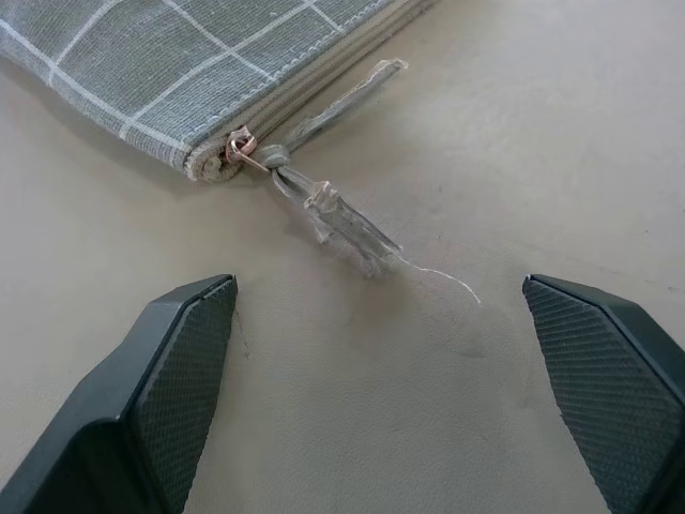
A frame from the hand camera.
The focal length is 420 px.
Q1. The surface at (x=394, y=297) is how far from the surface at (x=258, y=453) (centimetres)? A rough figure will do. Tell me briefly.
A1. roughly 5 cm

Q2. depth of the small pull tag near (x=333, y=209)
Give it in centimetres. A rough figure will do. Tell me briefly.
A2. Close to 10 cm.

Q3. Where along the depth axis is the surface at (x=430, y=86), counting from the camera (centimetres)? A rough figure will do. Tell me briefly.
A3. Estimated at 14 cm.

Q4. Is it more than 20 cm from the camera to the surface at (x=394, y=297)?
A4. no

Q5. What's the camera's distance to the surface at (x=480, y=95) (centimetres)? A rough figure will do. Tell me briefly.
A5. About 14 cm from the camera.

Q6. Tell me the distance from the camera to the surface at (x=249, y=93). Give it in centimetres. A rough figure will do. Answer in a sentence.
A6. Its depth is about 11 cm.

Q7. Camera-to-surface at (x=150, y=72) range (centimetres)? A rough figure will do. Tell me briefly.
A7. 11 cm or so.

